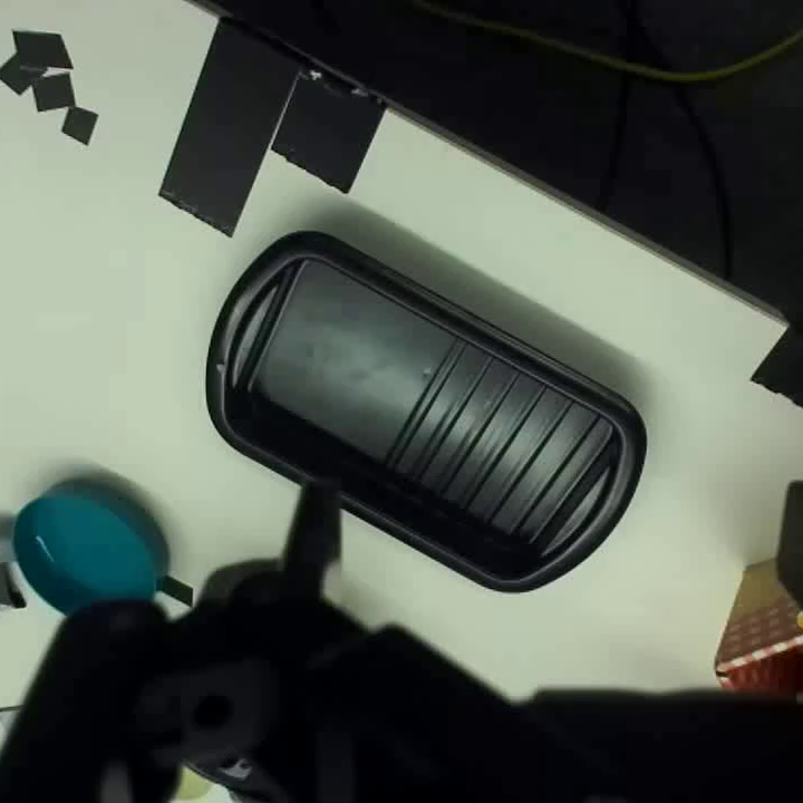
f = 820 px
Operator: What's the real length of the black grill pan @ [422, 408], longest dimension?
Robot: 25.8 cm
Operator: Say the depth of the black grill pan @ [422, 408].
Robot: 49.5 cm
